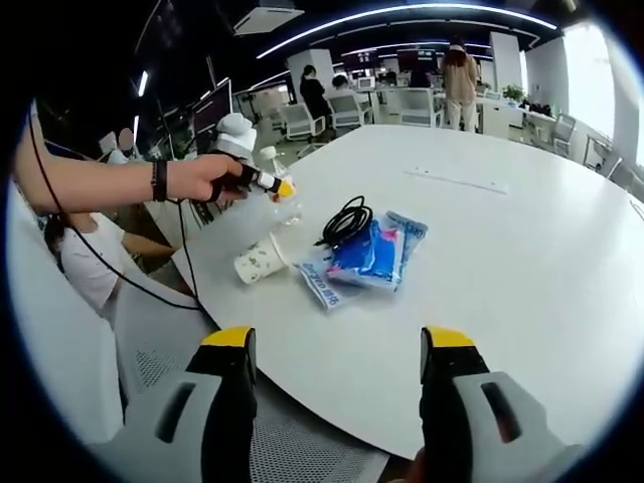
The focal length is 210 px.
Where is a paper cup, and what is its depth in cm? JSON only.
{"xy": [263, 259], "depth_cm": 32.5}
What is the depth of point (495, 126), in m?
1.969
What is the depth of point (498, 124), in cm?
192.3
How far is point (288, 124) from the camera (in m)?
3.042
